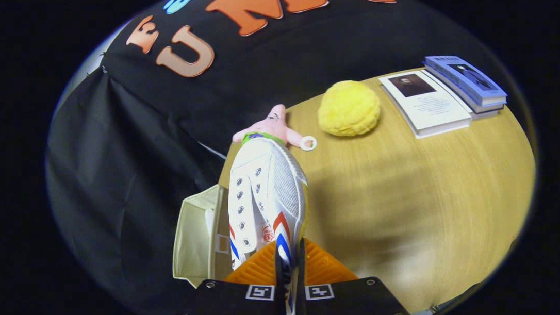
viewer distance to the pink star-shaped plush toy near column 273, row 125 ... 517mm
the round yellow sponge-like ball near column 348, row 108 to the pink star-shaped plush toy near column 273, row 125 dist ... 243mm
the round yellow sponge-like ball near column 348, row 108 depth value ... 348mm
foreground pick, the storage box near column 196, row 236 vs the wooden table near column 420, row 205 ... The wooden table
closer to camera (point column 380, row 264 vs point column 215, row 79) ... Point column 380, row 264
